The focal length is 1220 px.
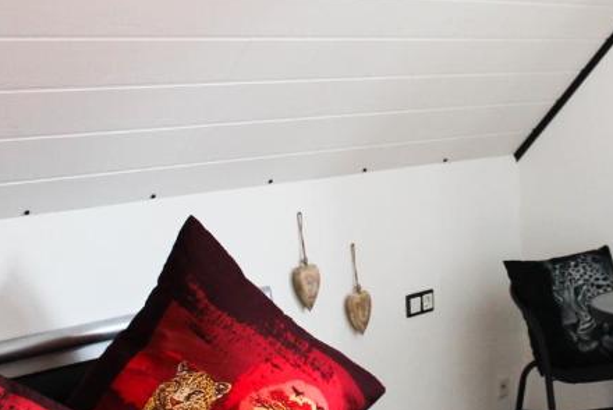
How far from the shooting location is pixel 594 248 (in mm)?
4656

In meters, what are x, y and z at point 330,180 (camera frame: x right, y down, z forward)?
(0.08, -0.08, 4.07)

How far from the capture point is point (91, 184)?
3305 millimetres

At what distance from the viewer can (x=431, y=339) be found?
449 cm

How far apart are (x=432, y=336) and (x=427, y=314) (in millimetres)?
95

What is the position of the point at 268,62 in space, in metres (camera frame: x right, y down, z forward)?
(-0.10, -0.38, 3.23)

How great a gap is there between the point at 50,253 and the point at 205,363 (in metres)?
0.58

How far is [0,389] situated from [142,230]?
3.06ft

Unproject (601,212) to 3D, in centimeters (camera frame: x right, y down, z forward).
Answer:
(113, 3, 463)

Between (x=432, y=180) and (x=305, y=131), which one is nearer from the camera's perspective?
(x=305, y=131)

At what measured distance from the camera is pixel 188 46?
2.98m

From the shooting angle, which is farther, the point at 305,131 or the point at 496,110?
the point at 496,110

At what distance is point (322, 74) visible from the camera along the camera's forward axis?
3.46 m

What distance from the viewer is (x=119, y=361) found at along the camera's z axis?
9.99ft

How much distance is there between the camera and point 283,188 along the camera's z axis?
3.92 meters

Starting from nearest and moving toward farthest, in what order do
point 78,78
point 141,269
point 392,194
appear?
point 78,78 < point 141,269 < point 392,194

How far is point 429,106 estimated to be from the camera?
403 cm

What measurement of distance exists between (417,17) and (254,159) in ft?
2.15

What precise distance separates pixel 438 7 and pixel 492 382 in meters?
1.84

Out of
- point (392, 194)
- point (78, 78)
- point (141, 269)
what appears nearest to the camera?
point (78, 78)

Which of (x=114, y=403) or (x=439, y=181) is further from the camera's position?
(x=439, y=181)

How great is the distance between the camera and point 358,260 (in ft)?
13.7

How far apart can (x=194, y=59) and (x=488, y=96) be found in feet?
4.99
